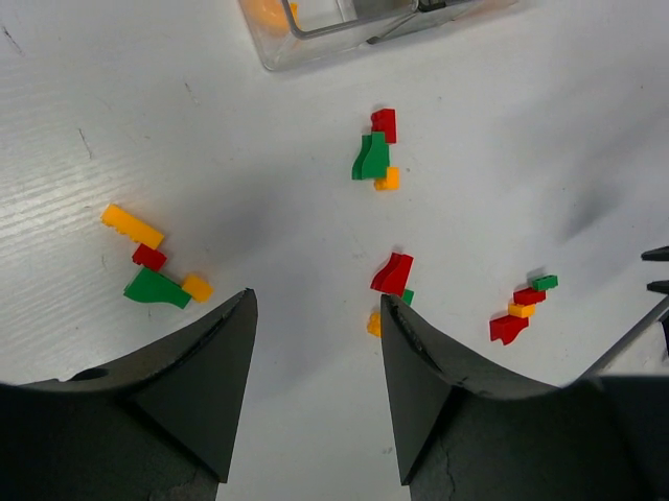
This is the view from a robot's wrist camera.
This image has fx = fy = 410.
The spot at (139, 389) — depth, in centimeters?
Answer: 6.6 cm.
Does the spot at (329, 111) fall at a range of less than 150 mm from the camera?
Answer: No.
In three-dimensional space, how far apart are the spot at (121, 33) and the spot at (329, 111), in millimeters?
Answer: 130 mm.
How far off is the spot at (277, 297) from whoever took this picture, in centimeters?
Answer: 27.6 cm.
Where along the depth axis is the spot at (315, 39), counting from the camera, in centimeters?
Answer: 21.1 cm.
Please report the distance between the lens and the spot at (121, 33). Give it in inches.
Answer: 8.8 in.
